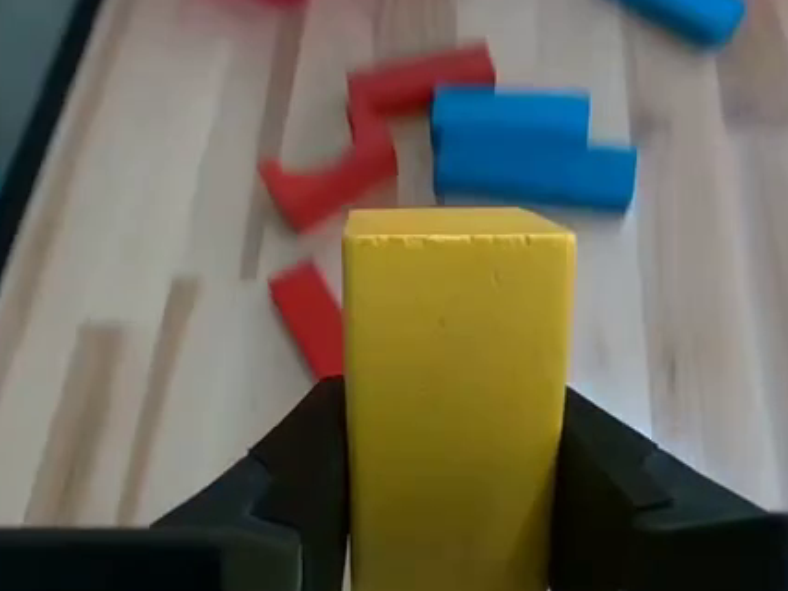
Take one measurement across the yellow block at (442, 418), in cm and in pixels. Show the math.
True size ≈ 2.8 cm
Edge pixels: (347, 418), (561, 418)
Size in pixels = 561 − 347 = 214 px
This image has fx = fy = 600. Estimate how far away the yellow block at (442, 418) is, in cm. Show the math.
Depth = focal length × true size ÷ size in pixels = 600 × 2.8 ÷ 214 = 7.9 cm
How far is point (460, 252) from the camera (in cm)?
7.5
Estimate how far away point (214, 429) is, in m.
0.265
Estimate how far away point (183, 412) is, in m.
0.270
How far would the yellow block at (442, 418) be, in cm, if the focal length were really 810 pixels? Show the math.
Depth = focal length × true size ÷ size in pixels = 810 × 2.8 ÷ 214 = 10.6 cm
